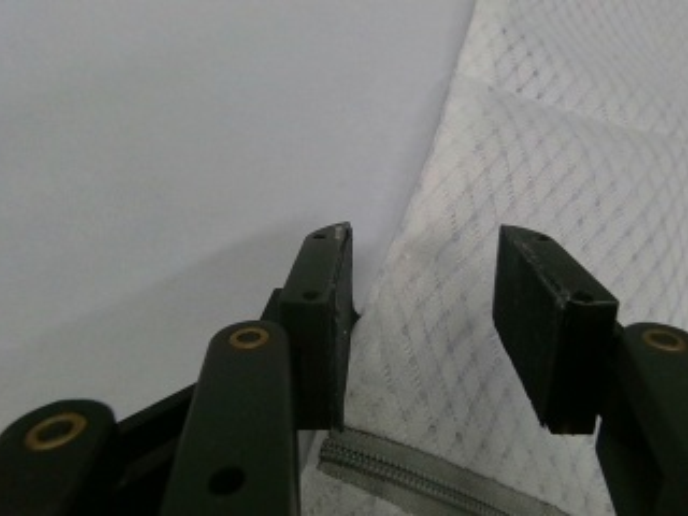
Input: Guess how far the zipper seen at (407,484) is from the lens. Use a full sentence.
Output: The camera sees the zipper seen at (407,484) at a depth of 0.090 metres.
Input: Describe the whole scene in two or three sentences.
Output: Two black gripper fingers reach in from the bottom of the view, with brass-coloured rings visible at their joints. A white fabric with a diamond mesh pattern covers the right side, and a grey zipper runs along the bottom. The left side is a smooth, plain, pale grey surface with a soft shadow.
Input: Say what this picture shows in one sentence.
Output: A black two-fingered gripper is open above a white, diamond-patterned mesh fabric item with a grey zipper, next to a plain pale surface.
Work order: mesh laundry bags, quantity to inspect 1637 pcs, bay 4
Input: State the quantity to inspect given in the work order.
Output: The quantity to inspect is 1637 pcs.
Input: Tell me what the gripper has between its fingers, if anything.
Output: The gripper is open and isn't holding anything between its fingers.
